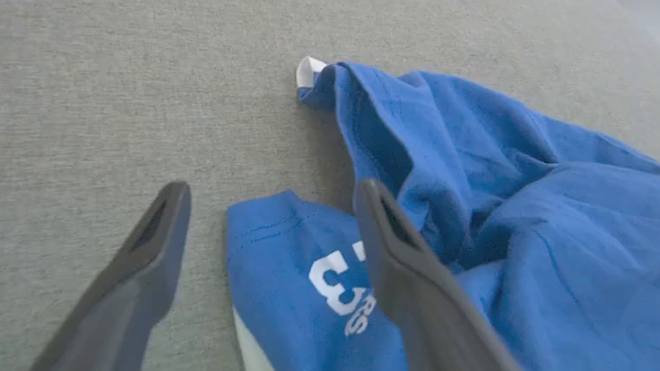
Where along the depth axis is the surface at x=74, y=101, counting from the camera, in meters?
0.171 m
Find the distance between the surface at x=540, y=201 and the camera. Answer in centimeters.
20.4 cm
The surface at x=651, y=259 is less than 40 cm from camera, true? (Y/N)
Y
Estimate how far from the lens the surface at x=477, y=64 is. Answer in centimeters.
32.7 cm
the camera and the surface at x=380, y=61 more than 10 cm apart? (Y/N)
Y
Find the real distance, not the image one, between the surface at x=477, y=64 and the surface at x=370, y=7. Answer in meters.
0.090 m
